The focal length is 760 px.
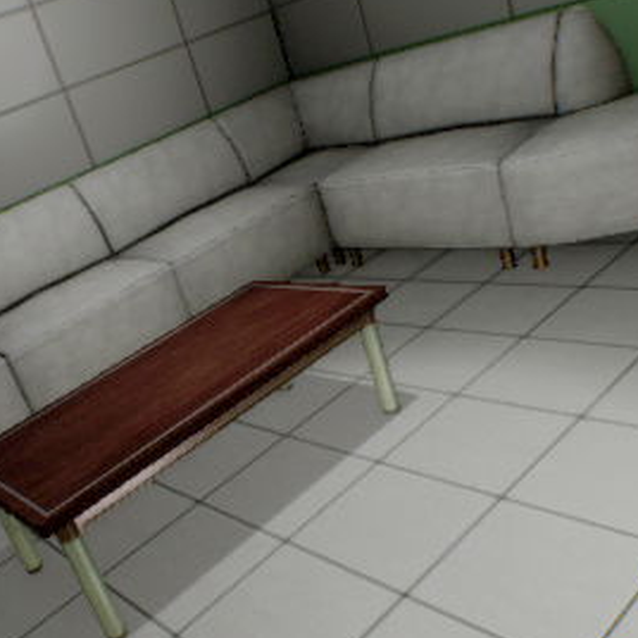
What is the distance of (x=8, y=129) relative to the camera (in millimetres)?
4253

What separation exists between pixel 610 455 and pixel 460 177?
1.89 metres

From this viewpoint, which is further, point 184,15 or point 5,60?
point 184,15

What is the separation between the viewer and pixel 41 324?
144 inches

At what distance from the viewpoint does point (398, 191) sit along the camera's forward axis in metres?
4.42

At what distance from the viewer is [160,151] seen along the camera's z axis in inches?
191

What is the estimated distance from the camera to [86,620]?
2450 mm

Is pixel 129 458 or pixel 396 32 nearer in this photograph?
pixel 129 458

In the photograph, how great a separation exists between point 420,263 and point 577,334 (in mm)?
1437

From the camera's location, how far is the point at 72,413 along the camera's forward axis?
2.74m

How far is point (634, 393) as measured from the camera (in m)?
2.92

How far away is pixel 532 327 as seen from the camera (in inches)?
141

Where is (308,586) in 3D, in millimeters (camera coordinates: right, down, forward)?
(-50, 837, 2371)

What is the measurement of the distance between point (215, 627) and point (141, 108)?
141 inches

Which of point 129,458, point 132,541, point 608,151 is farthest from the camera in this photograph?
point 608,151

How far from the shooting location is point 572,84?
4.25m

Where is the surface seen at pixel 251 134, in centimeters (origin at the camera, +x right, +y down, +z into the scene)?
(-51, -126, 528)

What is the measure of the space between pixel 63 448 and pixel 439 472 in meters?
1.31

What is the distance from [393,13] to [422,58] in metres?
0.44

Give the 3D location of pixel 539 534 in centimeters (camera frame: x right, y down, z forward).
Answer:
(61, 64, 237)

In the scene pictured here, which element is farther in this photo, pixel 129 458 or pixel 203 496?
pixel 203 496

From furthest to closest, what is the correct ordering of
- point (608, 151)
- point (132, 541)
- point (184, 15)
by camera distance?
point (184, 15)
point (608, 151)
point (132, 541)

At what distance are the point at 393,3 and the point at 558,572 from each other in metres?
3.85
